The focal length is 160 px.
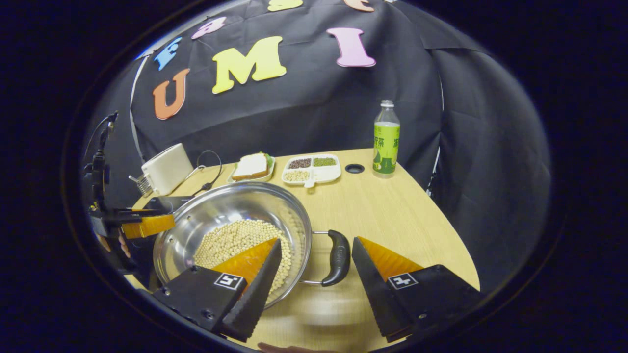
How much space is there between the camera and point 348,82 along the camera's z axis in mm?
526

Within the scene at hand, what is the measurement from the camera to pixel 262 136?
0.659 metres

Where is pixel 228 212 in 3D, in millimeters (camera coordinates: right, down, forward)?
(-175, 73, 279)

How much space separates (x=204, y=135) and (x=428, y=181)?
1.229m

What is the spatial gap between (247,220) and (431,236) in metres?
0.336

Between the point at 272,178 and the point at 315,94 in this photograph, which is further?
the point at 315,94

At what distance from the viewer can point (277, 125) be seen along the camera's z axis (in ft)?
2.090

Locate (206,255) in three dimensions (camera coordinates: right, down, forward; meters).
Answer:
(-0.193, 0.151, 0.199)

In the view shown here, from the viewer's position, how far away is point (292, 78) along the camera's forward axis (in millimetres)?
523

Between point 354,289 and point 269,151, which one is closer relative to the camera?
point 354,289

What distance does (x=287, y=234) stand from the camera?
0.760ft

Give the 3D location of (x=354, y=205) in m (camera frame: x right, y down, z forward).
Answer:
(0.080, 0.056, 0.304)

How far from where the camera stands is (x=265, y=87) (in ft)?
1.780

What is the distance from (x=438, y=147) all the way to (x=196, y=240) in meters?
1.008

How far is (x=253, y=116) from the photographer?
609 mm

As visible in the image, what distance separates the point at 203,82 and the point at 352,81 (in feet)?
2.331

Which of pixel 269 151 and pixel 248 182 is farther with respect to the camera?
pixel 269 151

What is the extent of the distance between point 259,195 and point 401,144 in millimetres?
653

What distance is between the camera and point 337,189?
36.0 centimetres

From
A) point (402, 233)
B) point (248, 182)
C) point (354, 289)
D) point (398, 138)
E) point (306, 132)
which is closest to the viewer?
point (354, 289)

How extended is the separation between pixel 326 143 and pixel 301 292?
63.5 centimetres

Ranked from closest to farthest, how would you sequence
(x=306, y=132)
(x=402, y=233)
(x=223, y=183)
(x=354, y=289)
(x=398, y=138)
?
(x=354, y=289) < (x=402, y=233) < (x=398, y=138) < (x=223, y=183) < (x=306, y=132)

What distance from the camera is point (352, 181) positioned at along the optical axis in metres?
0.380
